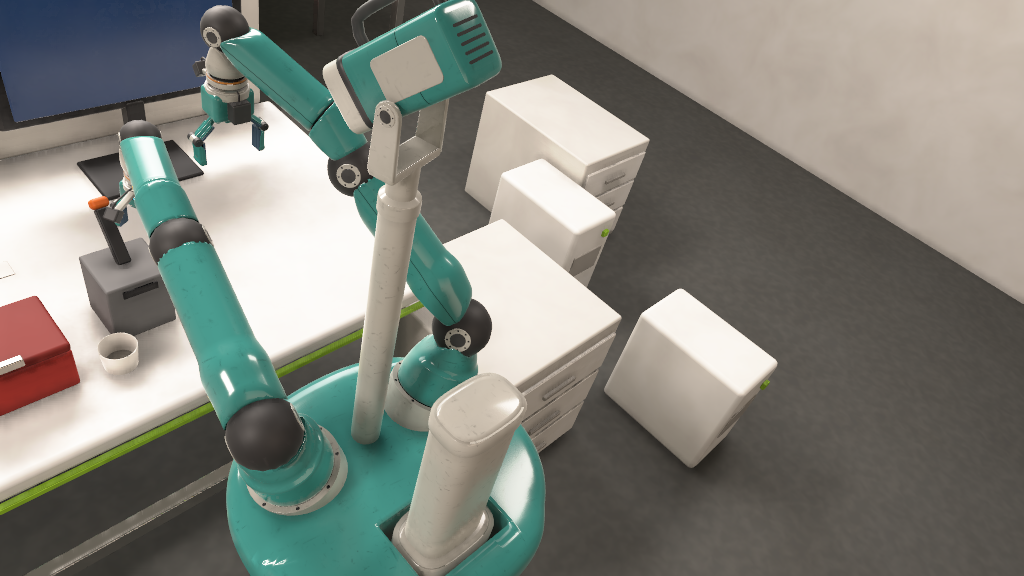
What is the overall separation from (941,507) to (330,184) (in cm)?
254.3

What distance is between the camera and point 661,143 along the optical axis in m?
4.33

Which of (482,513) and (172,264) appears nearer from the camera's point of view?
(172,264)

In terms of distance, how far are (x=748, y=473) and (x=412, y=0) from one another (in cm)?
395.1

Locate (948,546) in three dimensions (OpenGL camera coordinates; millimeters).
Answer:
(1595, -944, -2601)

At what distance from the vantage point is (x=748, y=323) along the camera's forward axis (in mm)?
3270

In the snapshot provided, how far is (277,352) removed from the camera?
1593 millimetres

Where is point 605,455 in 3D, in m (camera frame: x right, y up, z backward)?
(0.335, -0.600, -2.549)

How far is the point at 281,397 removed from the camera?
1.05 m

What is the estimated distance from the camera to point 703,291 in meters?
3.37

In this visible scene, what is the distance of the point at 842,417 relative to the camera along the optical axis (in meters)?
2.96

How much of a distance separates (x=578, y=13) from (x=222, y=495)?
14.255ft

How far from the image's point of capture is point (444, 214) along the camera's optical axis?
3.35 meters

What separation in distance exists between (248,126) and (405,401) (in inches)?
50.84

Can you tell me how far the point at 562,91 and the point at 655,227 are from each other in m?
0.86

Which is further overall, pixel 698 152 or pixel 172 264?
pixel 698 152

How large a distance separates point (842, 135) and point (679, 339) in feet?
8.49

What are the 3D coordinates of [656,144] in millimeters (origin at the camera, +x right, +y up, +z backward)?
(874, 868, -4308)

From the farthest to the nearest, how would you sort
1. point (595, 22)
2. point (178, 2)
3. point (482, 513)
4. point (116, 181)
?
point (595, 22) > point (116, 181) > point (178, 2) > point (482, 513)

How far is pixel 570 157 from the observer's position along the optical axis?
2.94 meters

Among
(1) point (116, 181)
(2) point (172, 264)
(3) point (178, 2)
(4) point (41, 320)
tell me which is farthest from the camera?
(1) point (116, 181)

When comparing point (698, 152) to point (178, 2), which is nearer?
point (178, 2)

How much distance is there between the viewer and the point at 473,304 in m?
1.27
